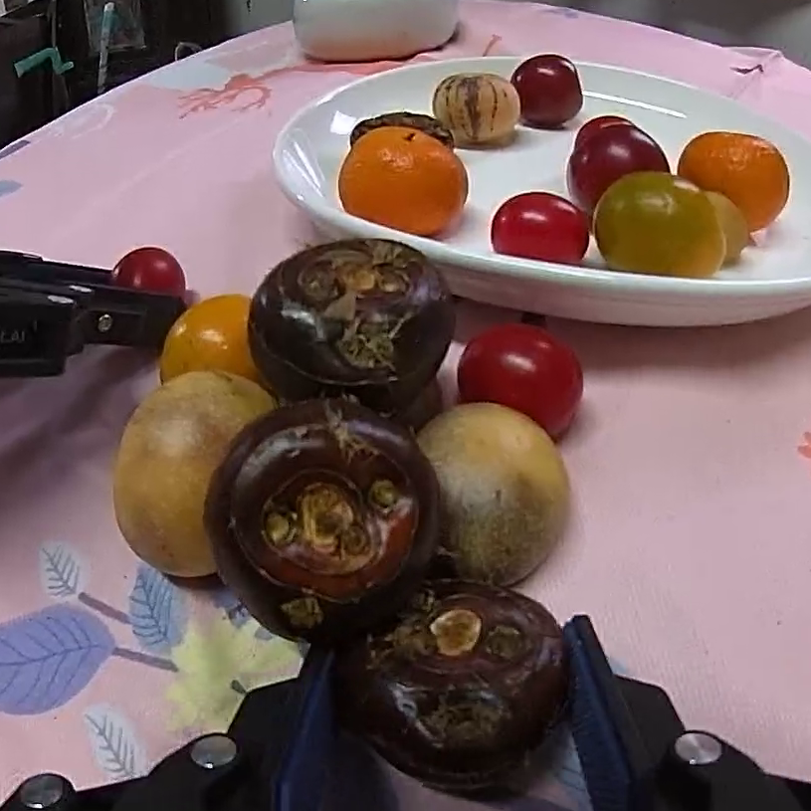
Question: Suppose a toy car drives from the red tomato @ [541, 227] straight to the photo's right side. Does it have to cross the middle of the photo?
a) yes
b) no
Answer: b) no

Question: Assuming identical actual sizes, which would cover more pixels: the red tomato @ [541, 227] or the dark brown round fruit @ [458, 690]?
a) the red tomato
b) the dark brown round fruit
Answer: b) the dark brown round fruit

